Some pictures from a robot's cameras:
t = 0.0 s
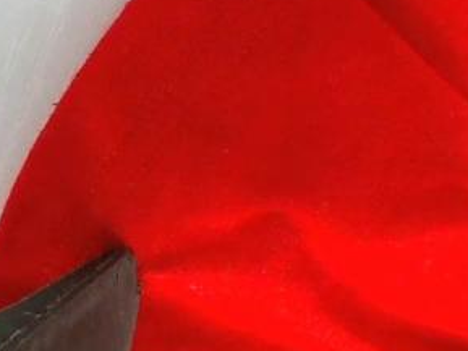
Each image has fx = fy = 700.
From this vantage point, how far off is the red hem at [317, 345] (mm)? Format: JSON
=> {"result_mm": 170}
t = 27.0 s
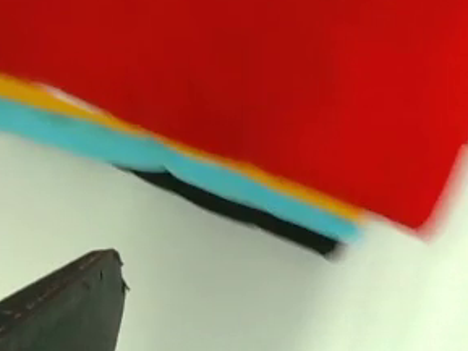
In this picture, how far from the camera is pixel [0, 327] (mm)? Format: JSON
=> {"result_mm": 106}
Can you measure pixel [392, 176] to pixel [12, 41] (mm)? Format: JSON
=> {"result_mm": 178}
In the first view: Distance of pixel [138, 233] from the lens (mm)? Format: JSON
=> {"result_mm": 148}
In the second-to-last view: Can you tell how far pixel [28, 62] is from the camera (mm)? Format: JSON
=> {"result_mm": 130}
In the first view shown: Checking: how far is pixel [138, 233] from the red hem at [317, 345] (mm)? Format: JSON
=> {"result_mm": 55}
